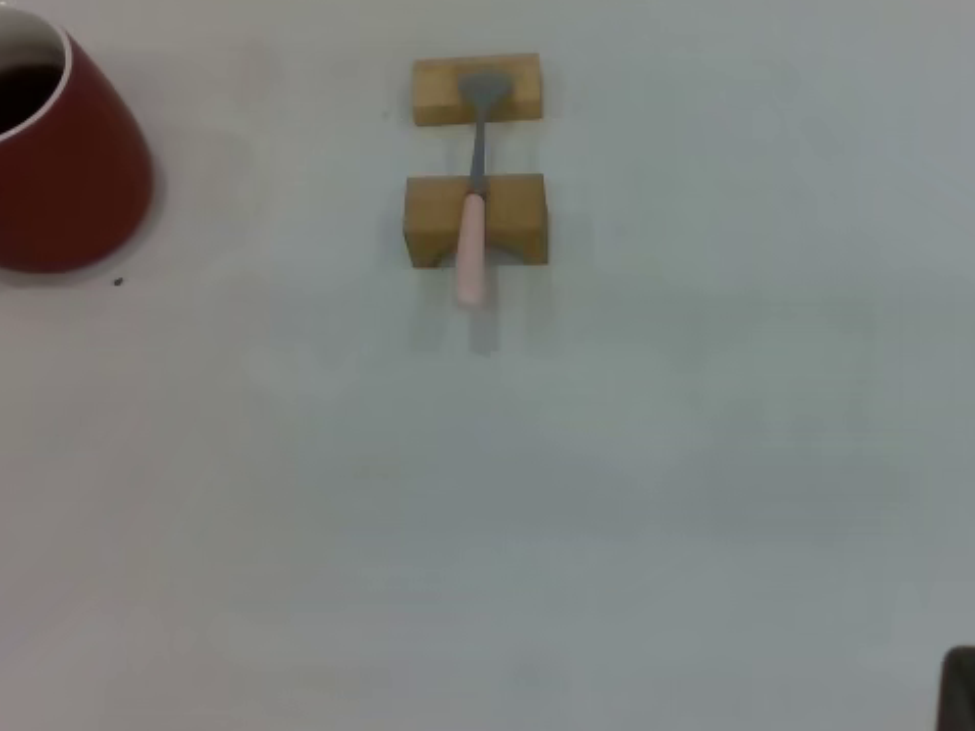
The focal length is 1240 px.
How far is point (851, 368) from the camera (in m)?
0.54
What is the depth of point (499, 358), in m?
0.54
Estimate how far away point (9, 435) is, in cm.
52.3
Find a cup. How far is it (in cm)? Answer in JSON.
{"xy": [48, 158], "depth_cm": 50.6}
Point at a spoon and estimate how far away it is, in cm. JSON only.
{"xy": [473, 203], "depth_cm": 53.6}
